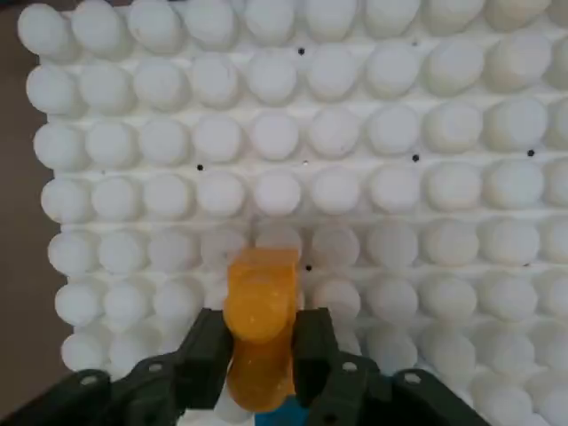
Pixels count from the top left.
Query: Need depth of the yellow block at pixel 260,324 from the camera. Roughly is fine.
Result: Approximately 12 cm
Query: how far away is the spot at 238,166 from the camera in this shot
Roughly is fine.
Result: Approximately 20 cm
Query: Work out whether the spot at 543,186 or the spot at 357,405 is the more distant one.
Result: The spot at 543,186
